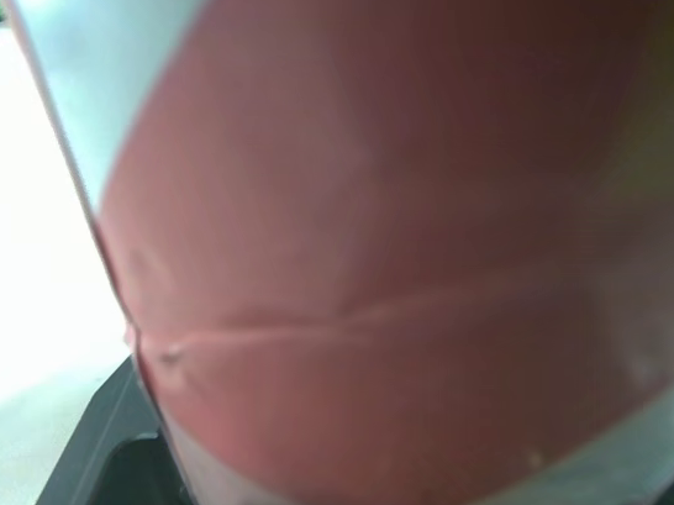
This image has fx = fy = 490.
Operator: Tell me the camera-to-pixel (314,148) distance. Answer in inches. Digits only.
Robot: 2
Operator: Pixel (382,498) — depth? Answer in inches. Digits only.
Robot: 2
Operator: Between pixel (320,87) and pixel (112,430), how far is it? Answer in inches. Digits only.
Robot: 2
